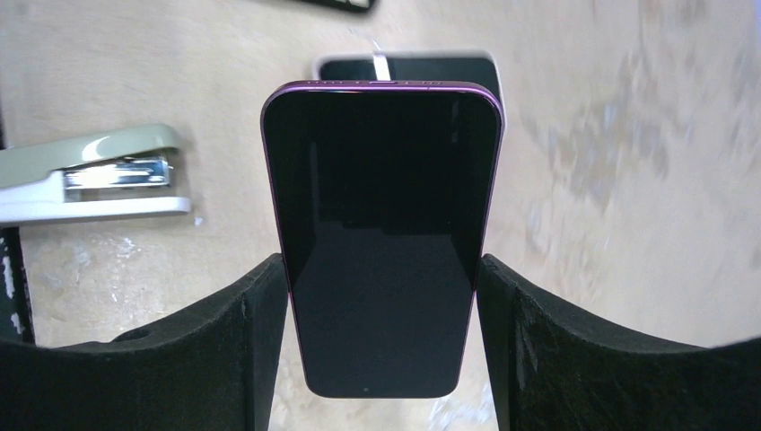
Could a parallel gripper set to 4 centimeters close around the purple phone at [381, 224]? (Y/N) N
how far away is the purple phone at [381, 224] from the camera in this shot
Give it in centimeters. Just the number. 13.1
